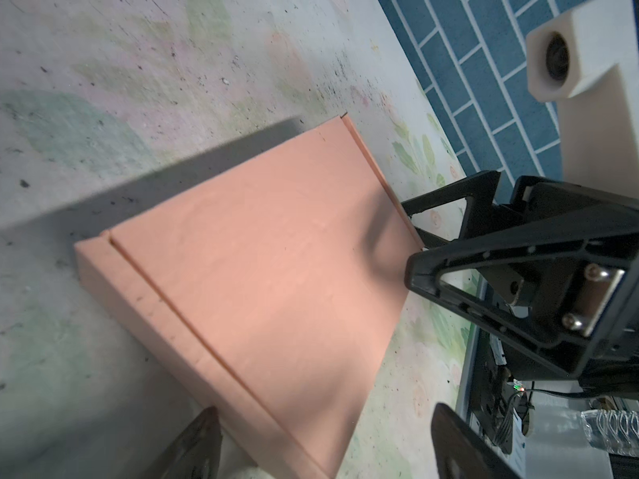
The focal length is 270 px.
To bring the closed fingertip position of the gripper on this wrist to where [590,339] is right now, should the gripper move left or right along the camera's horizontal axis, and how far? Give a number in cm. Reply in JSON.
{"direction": "right", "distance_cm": 10.7}

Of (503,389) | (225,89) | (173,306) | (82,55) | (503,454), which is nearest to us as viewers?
(173,306)

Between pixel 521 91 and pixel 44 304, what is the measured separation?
0.61 meters

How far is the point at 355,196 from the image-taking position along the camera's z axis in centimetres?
15.6

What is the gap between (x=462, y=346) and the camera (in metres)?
0.27

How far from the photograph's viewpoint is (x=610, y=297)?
0.317ft

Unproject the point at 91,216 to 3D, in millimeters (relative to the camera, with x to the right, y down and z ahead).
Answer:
(-88, -8, 107)

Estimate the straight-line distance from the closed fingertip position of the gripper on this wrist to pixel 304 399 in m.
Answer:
0.008

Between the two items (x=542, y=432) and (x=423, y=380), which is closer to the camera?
(x=423, y=380)

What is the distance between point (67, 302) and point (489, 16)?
60.3 cm

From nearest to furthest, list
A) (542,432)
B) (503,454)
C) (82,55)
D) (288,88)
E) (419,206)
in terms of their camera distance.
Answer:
(82,55), (419,206), (288,88), (503,454), (542,432)

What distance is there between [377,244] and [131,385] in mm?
126

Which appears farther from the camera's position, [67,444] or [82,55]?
[82,55]

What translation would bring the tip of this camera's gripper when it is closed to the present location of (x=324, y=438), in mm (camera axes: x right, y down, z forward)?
(1, 10, 3)

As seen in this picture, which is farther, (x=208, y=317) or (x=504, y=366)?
(x=504, y=366)

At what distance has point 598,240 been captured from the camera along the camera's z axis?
9.7 cm

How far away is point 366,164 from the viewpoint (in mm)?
176

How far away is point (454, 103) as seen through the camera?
0.51 metres

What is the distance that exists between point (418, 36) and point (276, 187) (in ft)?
1.74

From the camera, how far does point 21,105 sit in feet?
0.35

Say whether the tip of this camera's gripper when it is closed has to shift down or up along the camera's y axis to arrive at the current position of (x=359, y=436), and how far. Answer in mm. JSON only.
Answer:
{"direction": "down", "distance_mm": 51}

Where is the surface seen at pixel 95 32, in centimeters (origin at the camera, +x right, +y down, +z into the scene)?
(-10.3, -8.9, 13.5)

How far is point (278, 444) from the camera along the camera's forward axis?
83 millimetres

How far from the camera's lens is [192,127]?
0.15m

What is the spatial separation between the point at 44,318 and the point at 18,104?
0.249 ft

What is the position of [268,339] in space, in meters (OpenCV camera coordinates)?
(-0.018, 0.033, 0.093)

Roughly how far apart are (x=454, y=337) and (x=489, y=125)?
403 mm
